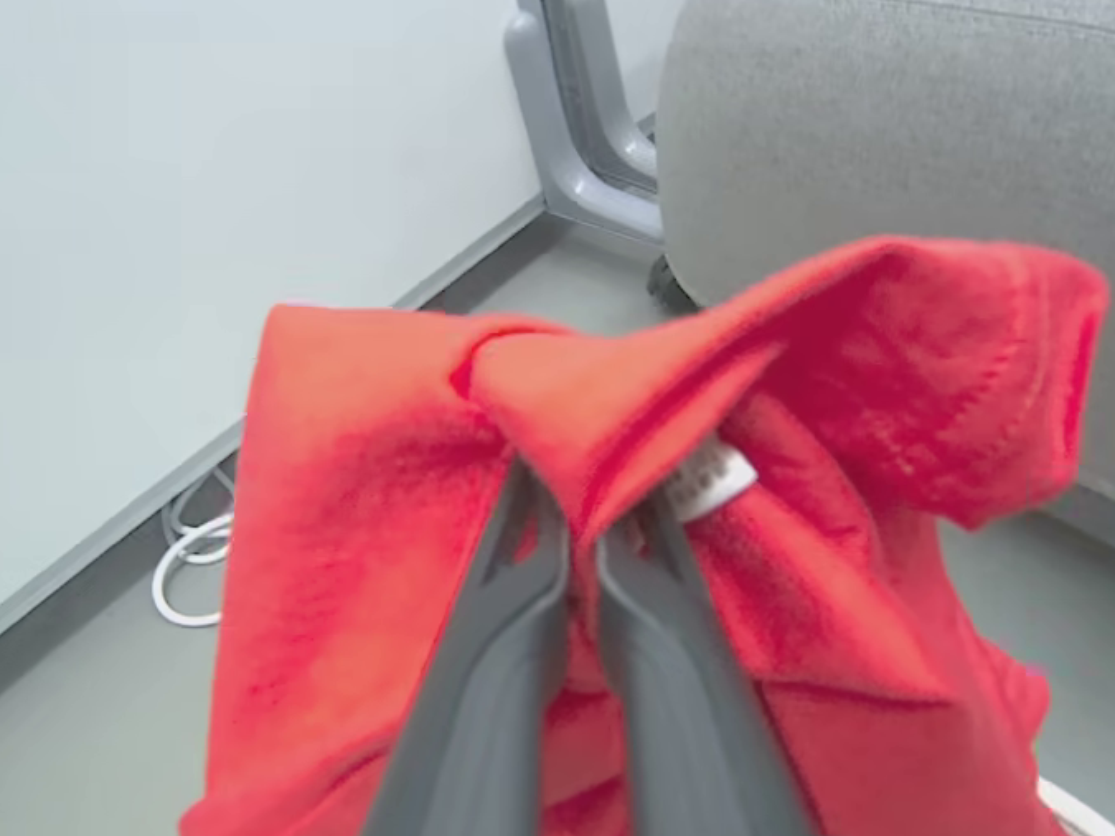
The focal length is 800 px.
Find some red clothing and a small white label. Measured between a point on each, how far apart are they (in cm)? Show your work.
Red clothing: at (886, 373), depth ~ 9.1 cm
Small white label: at (716, 472), depth ~ 9.1 cm
Gap in the image plane ~ 2.2 cm
Depth gap = 9.1 - 9.1 = 0.0 cm
Distance = sqrt(gap in the image plane**2 + depth gap**2) = sqrt(2.2**2 + 0.0**2) = 2.2 cm
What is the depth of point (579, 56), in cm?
73.9
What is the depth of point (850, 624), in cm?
8.6
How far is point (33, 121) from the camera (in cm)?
45.2
